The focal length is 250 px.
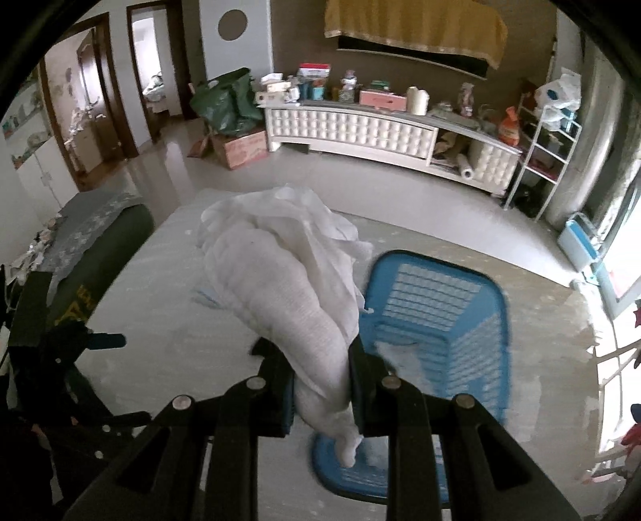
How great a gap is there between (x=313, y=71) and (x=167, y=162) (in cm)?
154.5

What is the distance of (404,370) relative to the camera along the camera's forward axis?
0.303 metres

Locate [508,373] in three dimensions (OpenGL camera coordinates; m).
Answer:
(0.186, -0.101, -0.177)

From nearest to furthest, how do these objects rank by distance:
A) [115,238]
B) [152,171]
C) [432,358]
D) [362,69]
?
[432,358] < [115,238] < [362,69] < [152,171]

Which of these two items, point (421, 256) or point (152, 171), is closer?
point (421, 256)

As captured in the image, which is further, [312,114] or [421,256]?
[312,114]

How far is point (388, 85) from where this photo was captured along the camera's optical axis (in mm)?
1127

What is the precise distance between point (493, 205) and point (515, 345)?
1.429 metres

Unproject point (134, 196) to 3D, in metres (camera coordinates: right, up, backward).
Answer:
(-0.666, 0.266, -0.652)

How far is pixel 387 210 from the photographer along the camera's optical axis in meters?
1.249

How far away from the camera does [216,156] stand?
1.704 m

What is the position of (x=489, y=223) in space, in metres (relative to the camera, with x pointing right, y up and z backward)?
(1.006, 0.291, -1.214)

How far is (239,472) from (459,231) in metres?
1.386

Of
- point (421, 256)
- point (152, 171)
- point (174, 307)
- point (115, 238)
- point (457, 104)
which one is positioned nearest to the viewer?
point (421, 256)

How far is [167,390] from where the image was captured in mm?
280

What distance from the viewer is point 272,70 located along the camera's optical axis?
1437 mm

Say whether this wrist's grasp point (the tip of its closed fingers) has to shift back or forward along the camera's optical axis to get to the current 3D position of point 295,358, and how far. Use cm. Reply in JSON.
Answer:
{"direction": "back", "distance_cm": 3.6}

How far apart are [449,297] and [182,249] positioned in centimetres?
49.7

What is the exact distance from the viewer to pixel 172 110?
2.624 meters

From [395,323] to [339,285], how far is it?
0.270m

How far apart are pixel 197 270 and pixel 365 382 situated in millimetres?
426

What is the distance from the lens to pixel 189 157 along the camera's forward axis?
1780mm

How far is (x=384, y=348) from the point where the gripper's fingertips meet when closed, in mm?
226

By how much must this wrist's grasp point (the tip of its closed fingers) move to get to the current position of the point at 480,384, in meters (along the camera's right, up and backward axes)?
(0.182, -0.094, -0.090)

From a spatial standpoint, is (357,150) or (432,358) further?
(357,150)

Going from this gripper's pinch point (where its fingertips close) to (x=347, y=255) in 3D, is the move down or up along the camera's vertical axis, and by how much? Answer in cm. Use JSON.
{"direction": "up", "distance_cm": 4.4}

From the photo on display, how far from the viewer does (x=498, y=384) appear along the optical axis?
187 millimetres
